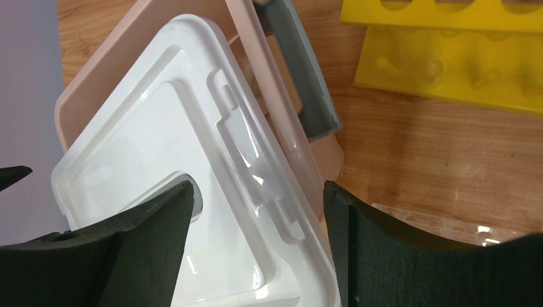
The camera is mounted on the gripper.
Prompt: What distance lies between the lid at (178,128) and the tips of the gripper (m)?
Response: 0.072 meters

